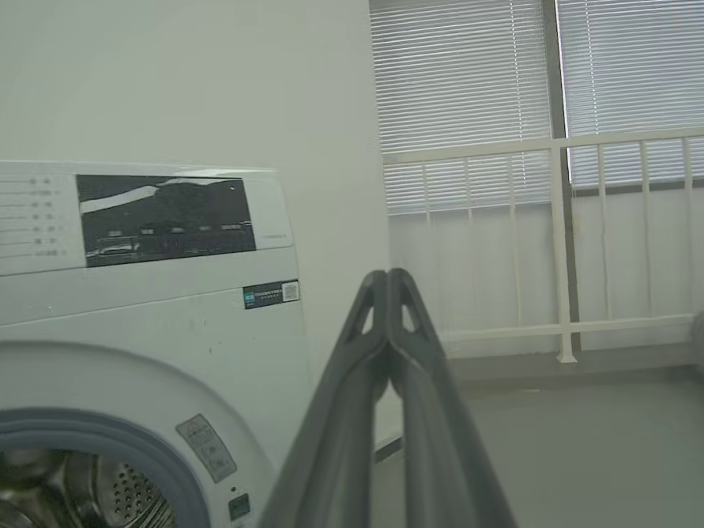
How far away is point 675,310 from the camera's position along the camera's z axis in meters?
1.627

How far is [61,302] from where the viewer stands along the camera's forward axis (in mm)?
328

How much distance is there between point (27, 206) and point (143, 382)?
16.8cm

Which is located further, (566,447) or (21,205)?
(566,447)

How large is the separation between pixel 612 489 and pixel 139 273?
4.005ft

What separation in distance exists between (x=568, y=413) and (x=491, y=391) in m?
0.342

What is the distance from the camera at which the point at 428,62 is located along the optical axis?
1627 millimetres

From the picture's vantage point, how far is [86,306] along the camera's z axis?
33.7 cm

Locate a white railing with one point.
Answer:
(614,139)

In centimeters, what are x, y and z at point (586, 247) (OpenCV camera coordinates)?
(111.2, -7.5, 170.9)

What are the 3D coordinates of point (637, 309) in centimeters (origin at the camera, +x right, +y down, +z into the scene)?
(136.6, 22.3, 169.0)

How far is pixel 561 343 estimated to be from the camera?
180.7 centimetres

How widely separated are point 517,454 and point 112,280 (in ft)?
4.135

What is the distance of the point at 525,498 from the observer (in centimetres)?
98.6

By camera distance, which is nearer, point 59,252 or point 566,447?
point 59,252

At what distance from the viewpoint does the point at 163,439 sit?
37.8cm

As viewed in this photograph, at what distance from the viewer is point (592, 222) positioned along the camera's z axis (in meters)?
1.679

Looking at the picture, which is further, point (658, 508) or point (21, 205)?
point (658, 508)
